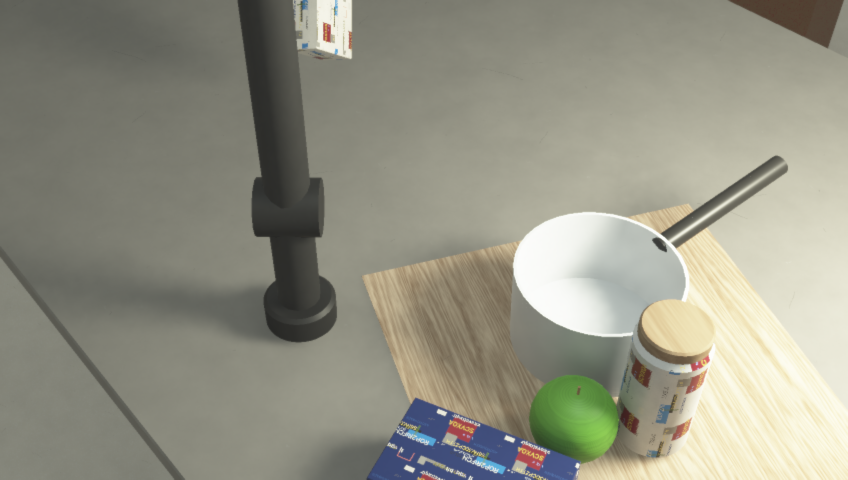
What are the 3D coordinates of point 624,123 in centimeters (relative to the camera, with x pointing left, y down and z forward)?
(-26.2, -15.2, 130.4)

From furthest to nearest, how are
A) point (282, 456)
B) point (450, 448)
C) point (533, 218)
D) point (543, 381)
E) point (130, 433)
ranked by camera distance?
1. point (130, 433)
2. point (533, 218)
3. point (543, 381)
4. point (282, 456)
5. point (450, 448)

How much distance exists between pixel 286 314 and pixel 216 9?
675 mm

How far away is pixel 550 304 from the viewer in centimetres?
106.3

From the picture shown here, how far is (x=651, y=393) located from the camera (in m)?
0.864

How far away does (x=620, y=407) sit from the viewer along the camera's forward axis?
3.009ft

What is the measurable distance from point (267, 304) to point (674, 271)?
1.357 ft

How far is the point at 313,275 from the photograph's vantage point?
0.993 metres

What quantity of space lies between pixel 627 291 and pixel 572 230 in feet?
0.322

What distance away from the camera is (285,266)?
97.2cm

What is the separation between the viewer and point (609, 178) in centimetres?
122.3

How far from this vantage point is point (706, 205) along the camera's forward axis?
102.6 centimetres

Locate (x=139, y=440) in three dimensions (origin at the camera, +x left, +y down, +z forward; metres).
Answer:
(0.586, 0.413, 2.053)

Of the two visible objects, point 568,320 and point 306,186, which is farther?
point 568,320

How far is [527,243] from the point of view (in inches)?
39.79

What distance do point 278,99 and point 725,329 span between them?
1.736 ft

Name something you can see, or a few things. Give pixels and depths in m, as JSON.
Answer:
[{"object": "pot", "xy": [604, 283], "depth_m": 1.086}]
